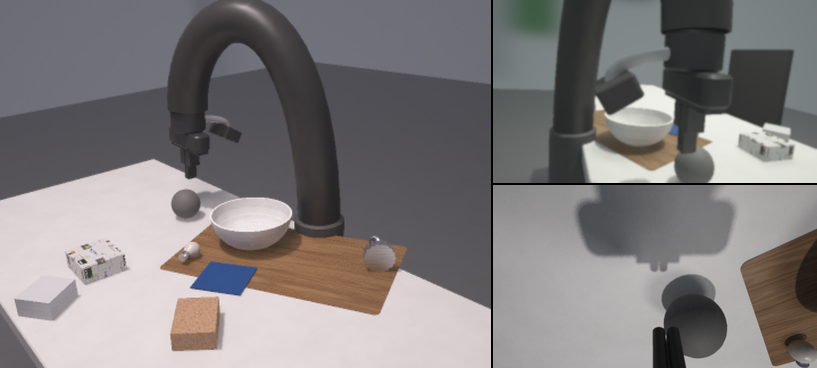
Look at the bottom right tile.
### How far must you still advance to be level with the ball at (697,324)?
2 centimeters.

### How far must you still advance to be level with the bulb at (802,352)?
5 centimeters.

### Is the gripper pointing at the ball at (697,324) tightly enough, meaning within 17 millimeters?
No.

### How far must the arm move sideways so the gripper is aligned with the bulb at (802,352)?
Right by 17 centimeters.

